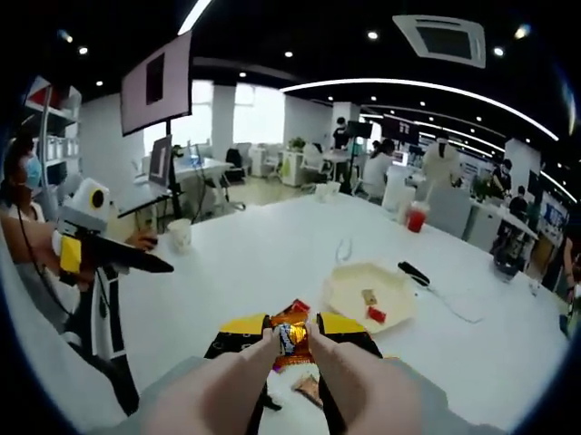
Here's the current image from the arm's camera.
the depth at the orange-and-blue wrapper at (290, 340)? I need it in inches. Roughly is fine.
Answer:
4 inches
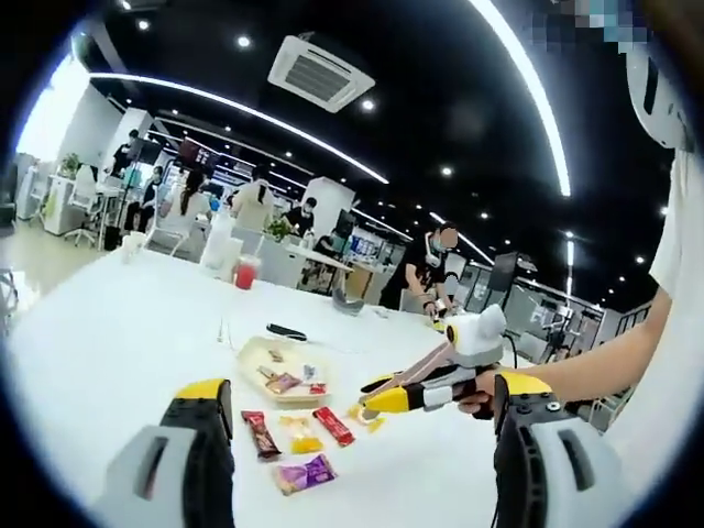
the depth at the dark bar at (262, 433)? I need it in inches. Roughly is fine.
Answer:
10 inches
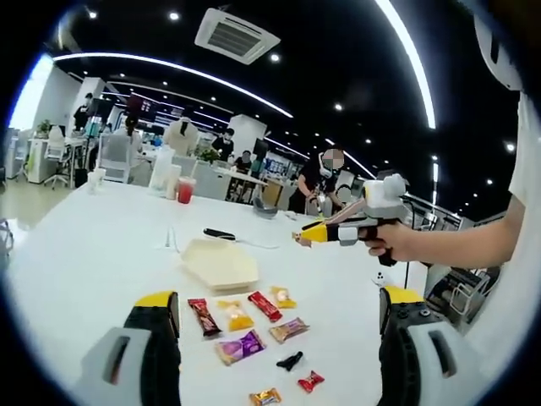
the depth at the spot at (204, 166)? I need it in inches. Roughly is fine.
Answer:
71 inches
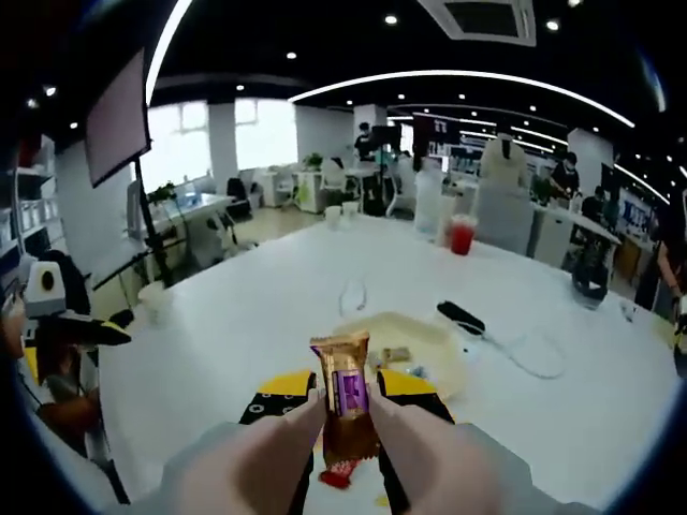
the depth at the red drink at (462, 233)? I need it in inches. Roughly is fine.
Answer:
26 inches
